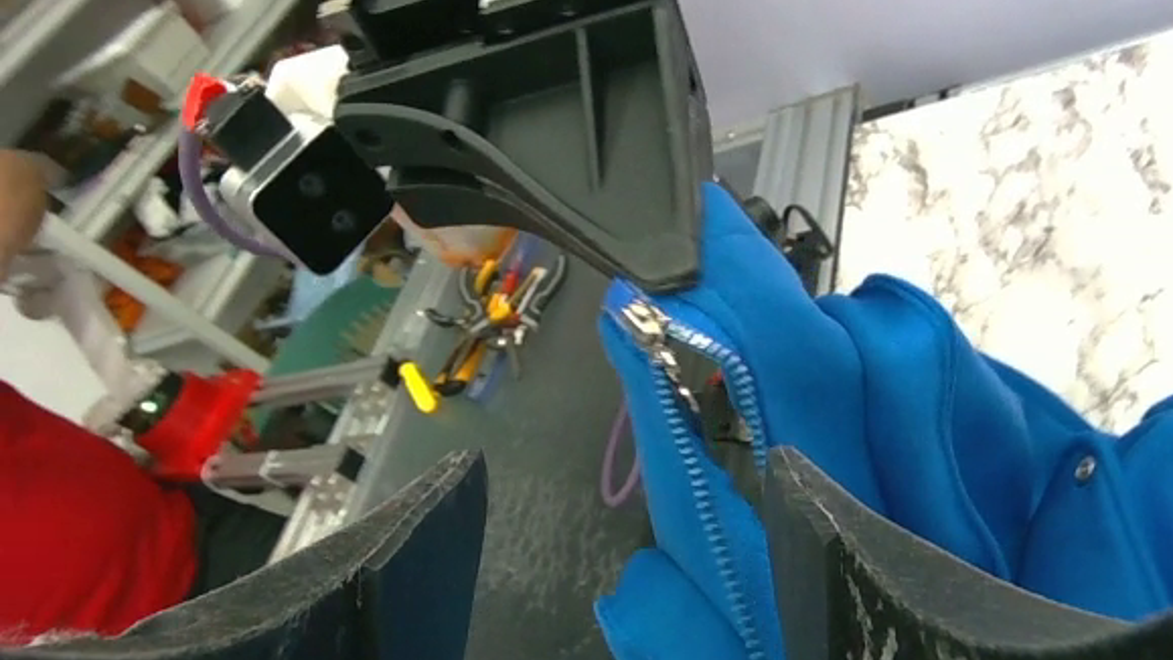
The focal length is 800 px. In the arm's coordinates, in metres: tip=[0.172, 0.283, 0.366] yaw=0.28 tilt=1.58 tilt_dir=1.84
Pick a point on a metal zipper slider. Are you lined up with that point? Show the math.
Metal zipper slider: at (645, 320)
Where the gripper would land if it went straight down: (697, 531)
Offset right in the picture ~ 0.003 m
Offset up in the picture ~ 0.037 m
Picture right, in the arm's axes = (cos(yaw), sin(yaw)) = (cos(0.28), sin(0.28)) = (0.961, 0.276)
Picture up, in the arm's axes = (-sin(yaw), cos(yaw)) = (-0.276, 0.961)
Move = offset right * picture right + offset up * picture up = 0.003 * (0.961, 0.276) + 0.037 * (-0.276, 0.961) = (-0.007, 0.036) m
Goal = tip + move = (0.172, 0.283) + (-0.007, 0.036) = (0.165, 0.319) m
Distance to move = sqrt((-0.007)**2 + 0.036**2) = 0.037 m
Lined up (within 0.02 m)? 0.037 >= 0.02, so no
